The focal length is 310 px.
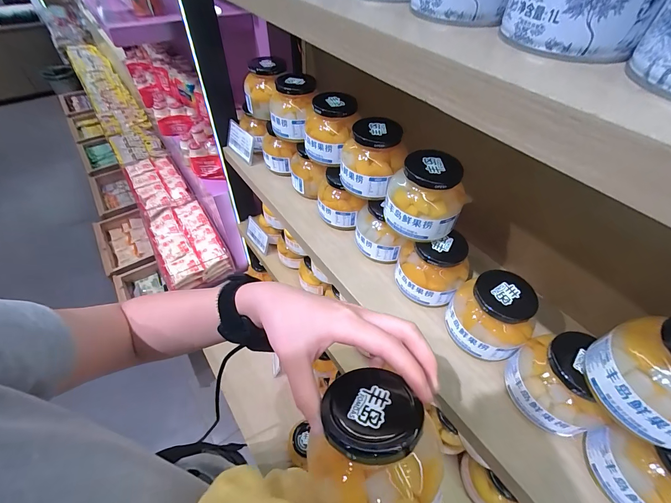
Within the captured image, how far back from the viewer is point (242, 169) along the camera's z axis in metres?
0.642

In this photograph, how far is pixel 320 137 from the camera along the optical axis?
45.6cm

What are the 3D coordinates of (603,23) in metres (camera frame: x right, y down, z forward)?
(0.136, -0.116, 0.158)

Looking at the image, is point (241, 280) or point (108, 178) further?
point (108, 178)

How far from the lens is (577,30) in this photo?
16.2 cm

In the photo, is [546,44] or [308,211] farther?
[308,211]

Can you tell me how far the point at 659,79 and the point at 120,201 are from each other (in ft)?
5.964

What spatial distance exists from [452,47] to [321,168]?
0.317 meters

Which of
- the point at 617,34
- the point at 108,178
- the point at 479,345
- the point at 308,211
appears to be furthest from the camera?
the point at 108,178

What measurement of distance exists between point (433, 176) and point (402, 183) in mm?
48

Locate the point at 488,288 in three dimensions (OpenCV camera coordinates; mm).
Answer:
(171, 41, 346)

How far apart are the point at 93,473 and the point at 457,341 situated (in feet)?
1.148

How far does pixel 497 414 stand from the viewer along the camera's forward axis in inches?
13.30

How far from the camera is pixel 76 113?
6.630ft

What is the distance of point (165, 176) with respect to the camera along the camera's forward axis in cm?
118.1

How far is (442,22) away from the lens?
217mm

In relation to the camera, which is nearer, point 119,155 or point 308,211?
point 308,211

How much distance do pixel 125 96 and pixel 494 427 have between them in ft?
6.803

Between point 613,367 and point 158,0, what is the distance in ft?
2.836

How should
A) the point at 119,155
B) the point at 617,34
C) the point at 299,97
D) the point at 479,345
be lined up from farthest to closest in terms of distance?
the point at 119,155
the point at 299,97
the point at 479,345
the point at 617,34

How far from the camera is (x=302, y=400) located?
0.207 m

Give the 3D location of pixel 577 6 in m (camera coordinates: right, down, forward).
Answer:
(0.123, -0.125, 0.157)

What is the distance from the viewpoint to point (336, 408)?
0.200m
